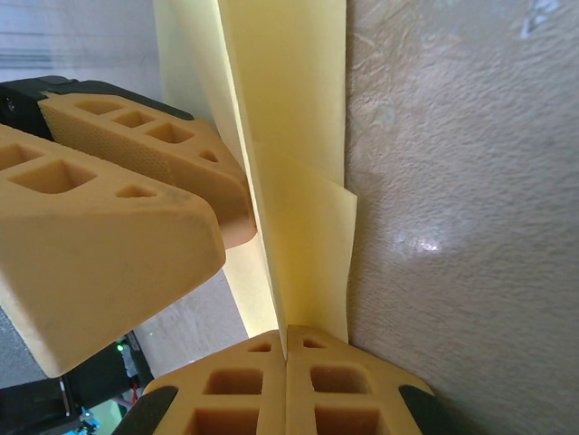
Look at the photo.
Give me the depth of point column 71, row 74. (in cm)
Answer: 34.3
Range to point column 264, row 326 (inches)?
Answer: 4.4
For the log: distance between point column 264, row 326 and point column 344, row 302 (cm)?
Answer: 4.2
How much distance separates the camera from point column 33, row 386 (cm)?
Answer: 35.0
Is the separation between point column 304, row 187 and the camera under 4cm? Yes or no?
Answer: No
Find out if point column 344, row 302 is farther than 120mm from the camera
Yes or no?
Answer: No
